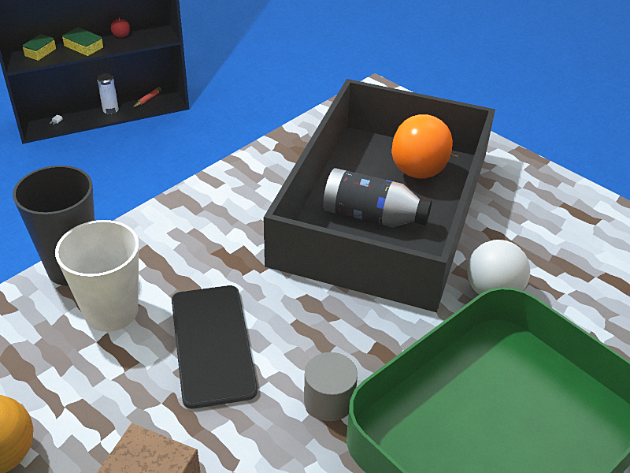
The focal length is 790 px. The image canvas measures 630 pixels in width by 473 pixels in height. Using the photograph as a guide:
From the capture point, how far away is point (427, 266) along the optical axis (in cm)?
82.0

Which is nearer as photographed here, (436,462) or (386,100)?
(436,462)

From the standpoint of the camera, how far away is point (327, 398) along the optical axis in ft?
2.392

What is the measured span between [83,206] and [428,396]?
0.394m

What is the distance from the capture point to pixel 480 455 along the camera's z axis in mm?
727

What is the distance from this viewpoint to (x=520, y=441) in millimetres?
740

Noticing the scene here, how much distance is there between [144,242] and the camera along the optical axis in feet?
3.044

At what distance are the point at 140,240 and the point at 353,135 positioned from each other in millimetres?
334

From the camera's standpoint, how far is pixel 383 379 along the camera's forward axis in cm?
75.0

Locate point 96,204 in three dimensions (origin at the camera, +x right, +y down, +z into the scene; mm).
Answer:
(-661, -97, 2405)

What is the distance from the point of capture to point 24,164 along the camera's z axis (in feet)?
8.331

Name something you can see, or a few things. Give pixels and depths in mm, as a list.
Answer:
- cylinder (329, 385): 732 mm

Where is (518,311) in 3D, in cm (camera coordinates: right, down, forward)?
(21.4, 7.9, 83.4)

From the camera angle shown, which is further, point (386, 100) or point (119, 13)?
point (119, 13)

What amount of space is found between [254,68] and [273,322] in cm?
229.3

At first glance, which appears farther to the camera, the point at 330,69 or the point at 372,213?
the point at 330,69

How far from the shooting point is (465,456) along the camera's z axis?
2.383 feet

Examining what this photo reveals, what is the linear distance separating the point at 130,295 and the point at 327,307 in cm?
20.9
